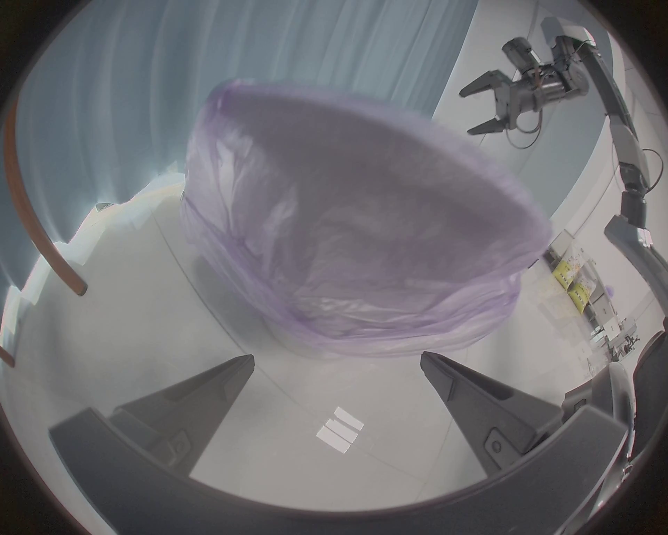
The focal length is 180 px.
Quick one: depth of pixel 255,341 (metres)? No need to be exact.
0.21 metres
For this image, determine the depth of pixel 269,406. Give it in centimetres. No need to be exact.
17 centimetres
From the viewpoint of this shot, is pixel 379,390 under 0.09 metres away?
no
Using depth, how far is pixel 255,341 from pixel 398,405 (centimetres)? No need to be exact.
21 centimetres
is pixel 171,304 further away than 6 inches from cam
yes
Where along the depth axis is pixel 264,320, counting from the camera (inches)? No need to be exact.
9 inches
